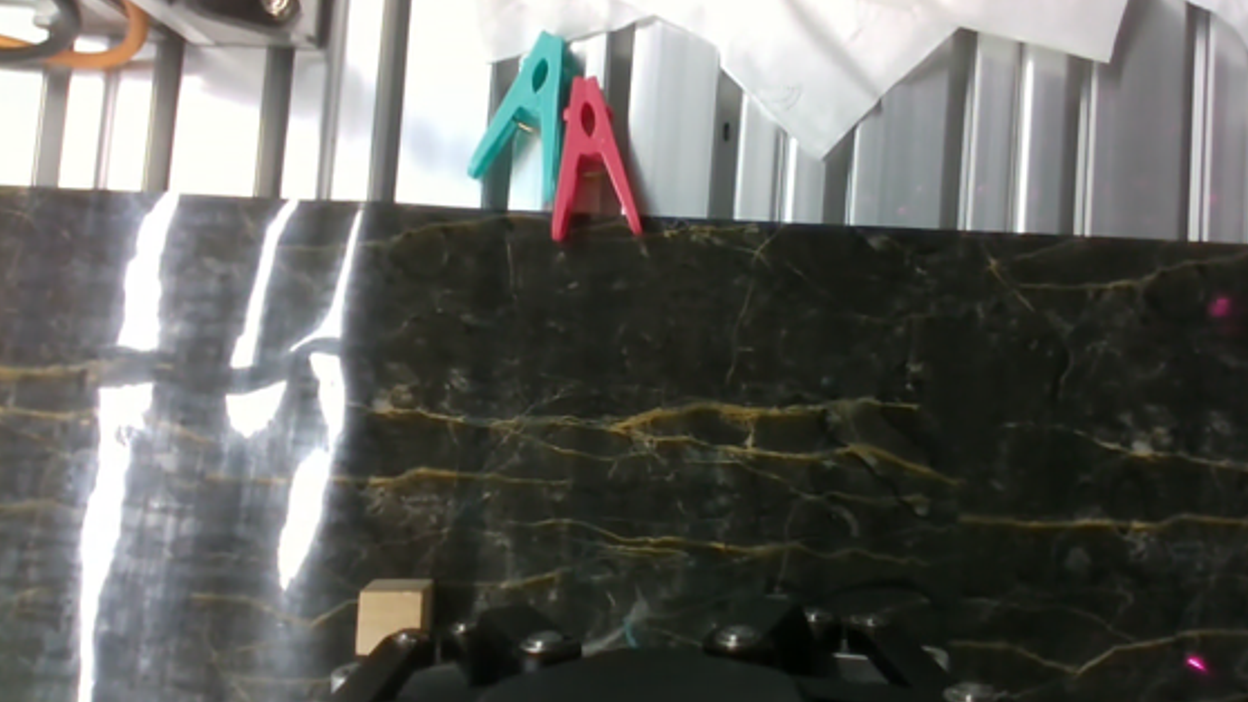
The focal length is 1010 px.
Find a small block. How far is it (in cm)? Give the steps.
Pixel: (396, 600)
Endpoints: (358, 618), (428, 618)
Size in the image = 428 − 358 = 70 px
Real size ≈ 2.3 cm
Depth = focal length × real size / size in the image = 1010 × 2.3 / 70 = 33.2 cm
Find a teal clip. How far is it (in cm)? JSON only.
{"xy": [531, 108], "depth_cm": 34.1}
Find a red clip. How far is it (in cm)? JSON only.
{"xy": [591, 146], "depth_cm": 33.8}
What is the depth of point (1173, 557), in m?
0.34
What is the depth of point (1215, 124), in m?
0.35
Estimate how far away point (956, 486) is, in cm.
34.0
